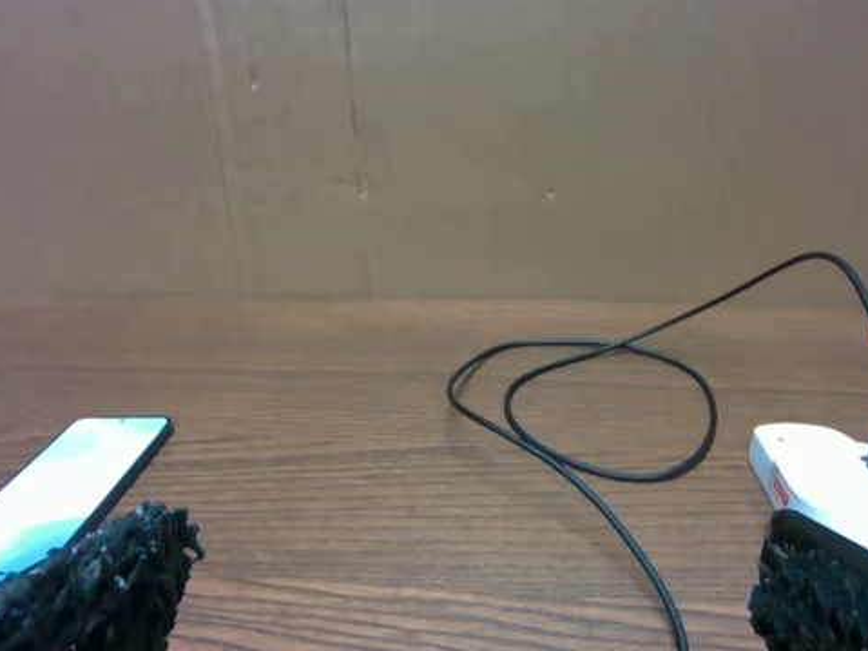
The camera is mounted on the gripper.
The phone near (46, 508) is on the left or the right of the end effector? Left.
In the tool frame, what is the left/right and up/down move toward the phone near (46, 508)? Left by 261 mm, down by 176 mm.
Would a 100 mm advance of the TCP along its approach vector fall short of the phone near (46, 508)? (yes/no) Yes.
